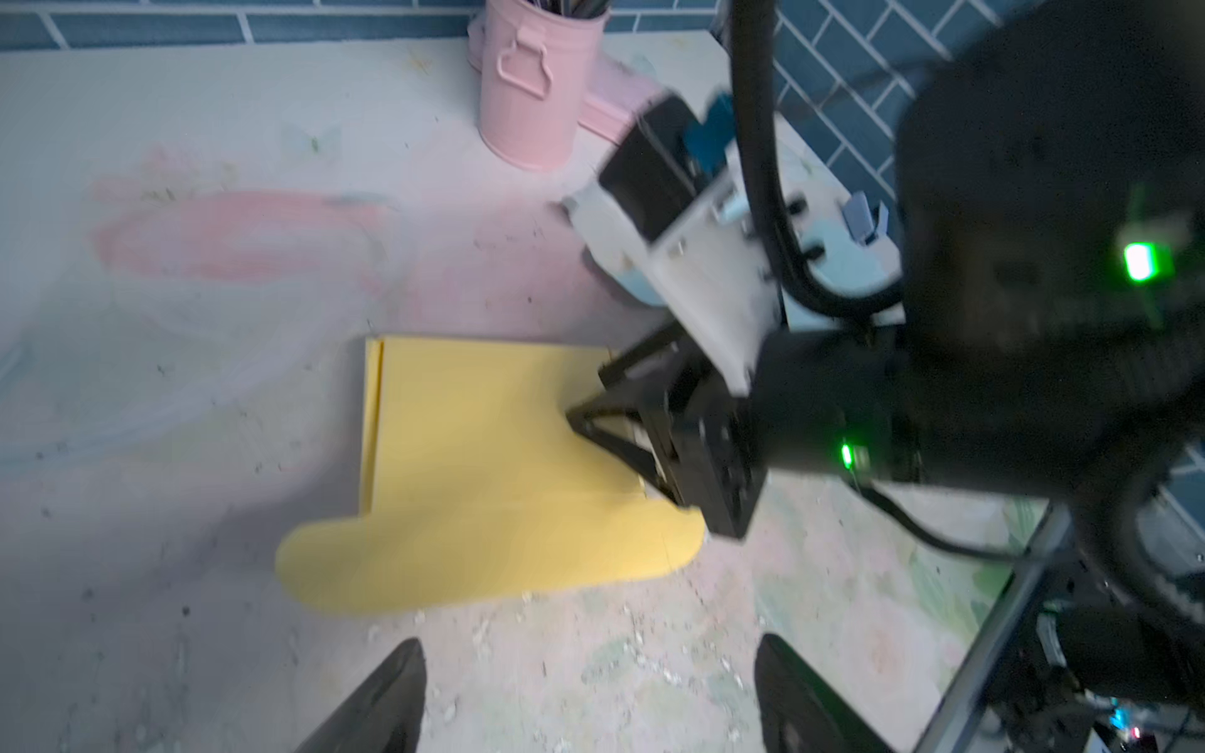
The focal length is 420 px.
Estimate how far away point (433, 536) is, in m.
0.194
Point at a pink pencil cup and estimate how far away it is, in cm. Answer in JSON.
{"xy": [541, 48], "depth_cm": 31.2}
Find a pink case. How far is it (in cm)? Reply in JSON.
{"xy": [621, 92], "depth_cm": 44.1}
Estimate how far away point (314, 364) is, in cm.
27.3
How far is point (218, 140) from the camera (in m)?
0.319
